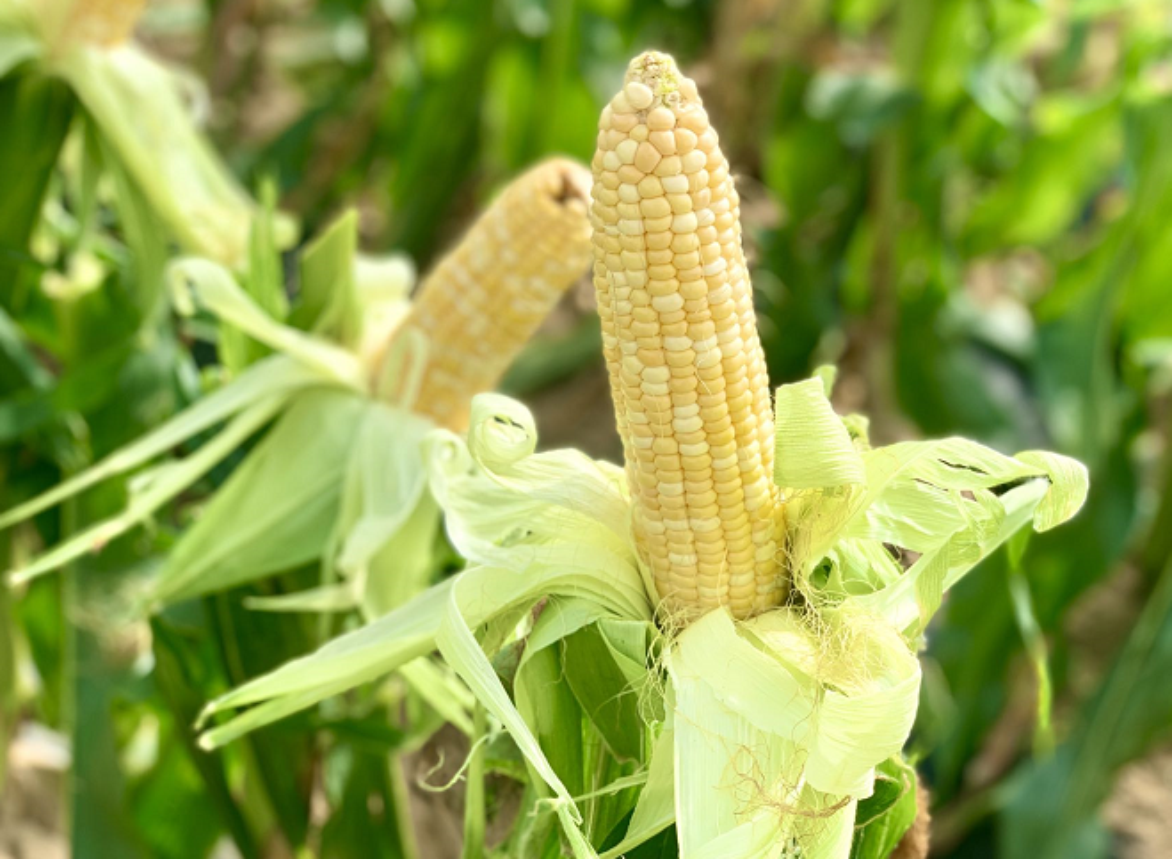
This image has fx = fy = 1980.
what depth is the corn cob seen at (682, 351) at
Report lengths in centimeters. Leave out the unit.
59.3

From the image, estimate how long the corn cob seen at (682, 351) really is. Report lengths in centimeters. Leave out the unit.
17.0

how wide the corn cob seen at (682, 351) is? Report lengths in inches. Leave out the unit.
1.8

